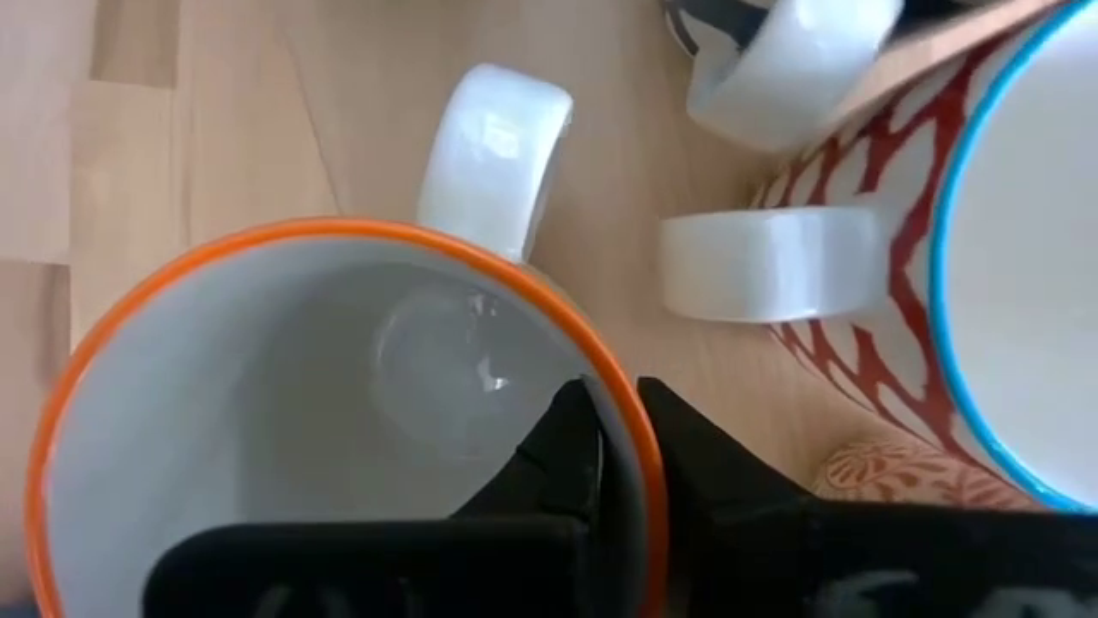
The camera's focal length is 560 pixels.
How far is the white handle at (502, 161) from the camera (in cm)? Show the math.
Physical span ~ 2.0 cm
Opposite edges: (435, 141), (548, 176)
Apparent span = sqrt((548 - 435)**2 + (176 - 141)**2) = 118 px
Distance from the camera = focal length * physical span / apparent span = 560 * 2.0 / 118 = 9.5 cm
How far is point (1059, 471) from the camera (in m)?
0.082
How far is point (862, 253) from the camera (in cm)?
8.7
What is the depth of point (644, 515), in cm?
7.6
